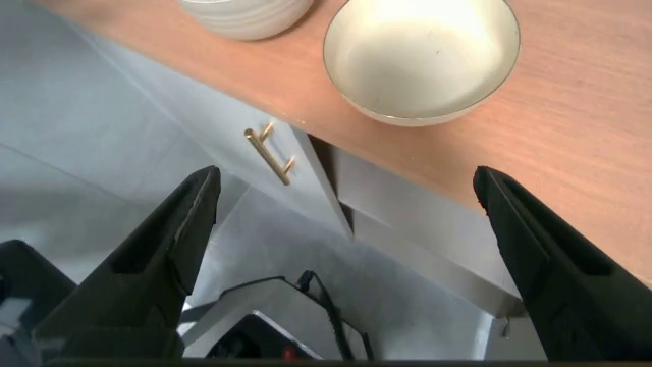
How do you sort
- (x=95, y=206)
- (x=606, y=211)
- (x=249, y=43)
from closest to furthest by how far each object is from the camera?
(x=606, y=211) < (x=249, y=43) < (x=95, y=206)

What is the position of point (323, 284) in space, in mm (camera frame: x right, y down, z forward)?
(-6, 288, 938)

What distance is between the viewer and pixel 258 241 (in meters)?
1.02

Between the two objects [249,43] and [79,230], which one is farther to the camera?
[79,230]

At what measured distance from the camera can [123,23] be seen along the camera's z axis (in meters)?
0.38

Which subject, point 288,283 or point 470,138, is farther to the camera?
point 288,283

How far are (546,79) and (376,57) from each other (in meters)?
0.14

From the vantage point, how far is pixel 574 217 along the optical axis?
21.1 centimetres

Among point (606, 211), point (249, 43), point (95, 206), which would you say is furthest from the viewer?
point (95, 206)

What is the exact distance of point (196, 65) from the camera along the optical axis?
0.33 meters

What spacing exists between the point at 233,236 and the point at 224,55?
2.634 ft

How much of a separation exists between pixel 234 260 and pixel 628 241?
975 mm

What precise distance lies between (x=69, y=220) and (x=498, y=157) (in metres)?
0.76

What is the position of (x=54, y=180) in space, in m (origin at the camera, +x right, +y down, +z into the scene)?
(-0.485, -0.004, 0.587)

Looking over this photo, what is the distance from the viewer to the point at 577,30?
0.28 metres

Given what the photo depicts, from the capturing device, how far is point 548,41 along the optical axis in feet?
0.92

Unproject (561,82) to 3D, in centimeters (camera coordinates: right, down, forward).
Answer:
(18.6, -7.9, 25.9)

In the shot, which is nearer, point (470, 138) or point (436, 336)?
point (470, 138)

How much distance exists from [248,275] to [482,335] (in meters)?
0.65

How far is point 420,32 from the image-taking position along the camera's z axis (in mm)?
290

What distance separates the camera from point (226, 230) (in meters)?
1.06

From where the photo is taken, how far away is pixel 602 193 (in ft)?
0.71

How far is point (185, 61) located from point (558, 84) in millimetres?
335
